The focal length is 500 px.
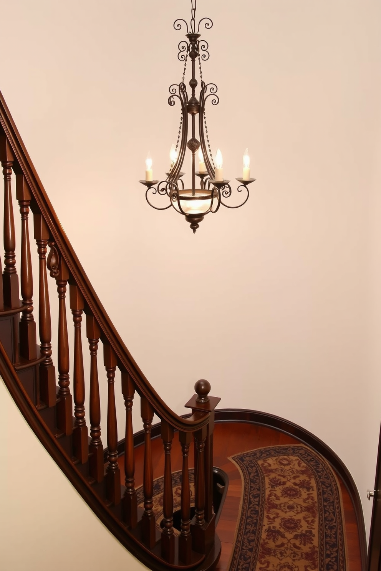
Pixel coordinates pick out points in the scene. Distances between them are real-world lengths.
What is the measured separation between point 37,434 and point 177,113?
3.05 meters

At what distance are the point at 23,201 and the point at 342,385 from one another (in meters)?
3.11

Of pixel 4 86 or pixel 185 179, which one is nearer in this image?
pixel 4 86

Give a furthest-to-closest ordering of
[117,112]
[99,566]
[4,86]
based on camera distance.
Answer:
1. [117,112]
2. [4,86]
3. [99,566]

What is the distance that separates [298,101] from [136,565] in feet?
11.2

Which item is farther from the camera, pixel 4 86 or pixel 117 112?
pixel 117 112

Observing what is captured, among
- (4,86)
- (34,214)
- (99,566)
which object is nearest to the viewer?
(34,214)

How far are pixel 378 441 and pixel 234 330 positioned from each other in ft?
6.11

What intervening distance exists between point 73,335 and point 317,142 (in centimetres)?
243

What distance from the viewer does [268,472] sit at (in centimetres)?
385

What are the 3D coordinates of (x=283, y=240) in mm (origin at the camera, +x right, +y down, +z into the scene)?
(780, -380, 4246)

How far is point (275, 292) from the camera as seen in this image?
436cm

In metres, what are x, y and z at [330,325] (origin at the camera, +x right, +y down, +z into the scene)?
(1.14, 0.33, 4.10)

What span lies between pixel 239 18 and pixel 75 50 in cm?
139

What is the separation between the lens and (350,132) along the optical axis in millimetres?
3812

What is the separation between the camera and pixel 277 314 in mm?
4375

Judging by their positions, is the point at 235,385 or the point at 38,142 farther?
the point at 235,385

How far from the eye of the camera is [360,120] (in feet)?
12.3

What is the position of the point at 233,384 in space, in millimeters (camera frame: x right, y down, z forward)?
(399, 917, 4660)

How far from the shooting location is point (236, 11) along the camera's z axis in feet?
13.3

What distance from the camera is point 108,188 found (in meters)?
3.97

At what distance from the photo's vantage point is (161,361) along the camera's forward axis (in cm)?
450

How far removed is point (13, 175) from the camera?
11.0ft
